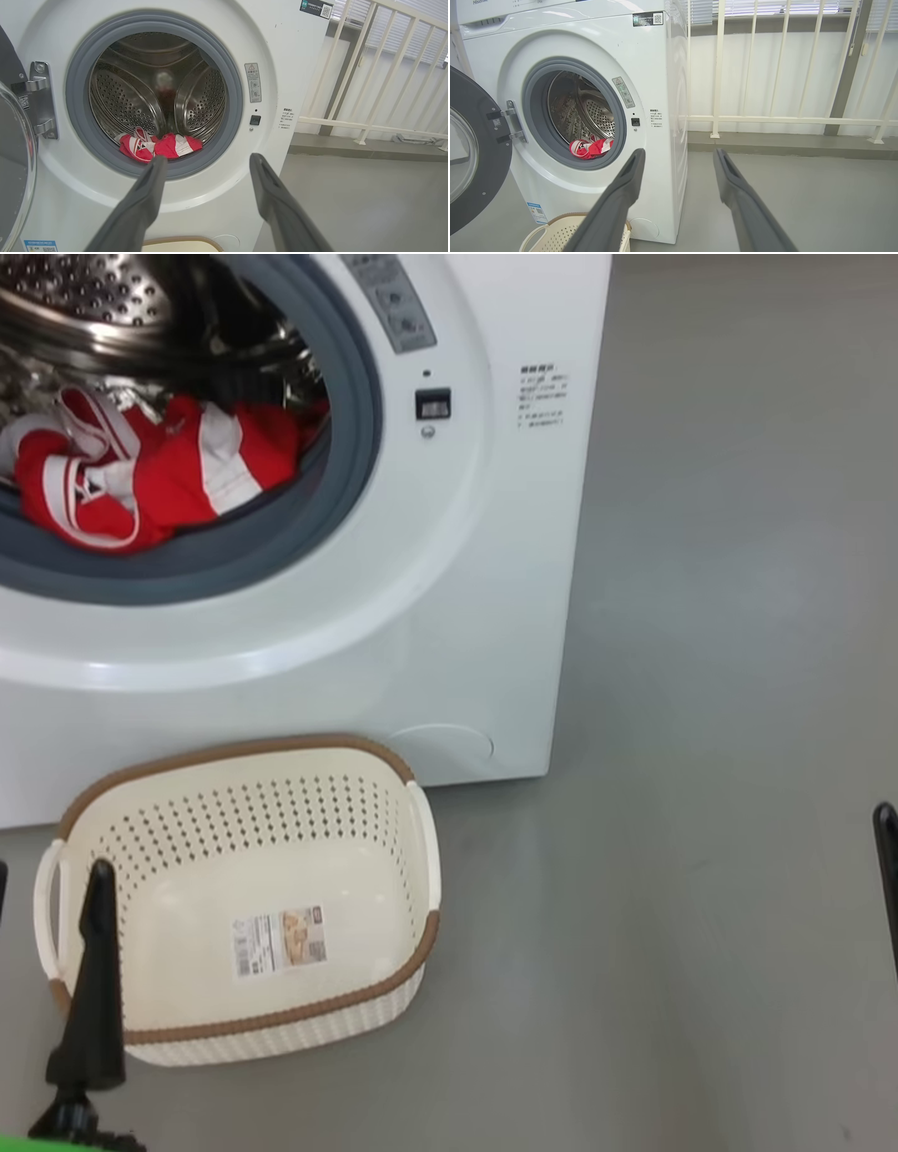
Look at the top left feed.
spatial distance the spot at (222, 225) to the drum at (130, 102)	21.6 in.
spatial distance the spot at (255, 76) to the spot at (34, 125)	16.5 in.
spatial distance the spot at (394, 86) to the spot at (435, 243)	53.2 in.
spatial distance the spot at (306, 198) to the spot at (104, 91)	41.2 in.
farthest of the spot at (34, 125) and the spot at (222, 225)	The spot at (222, 225).
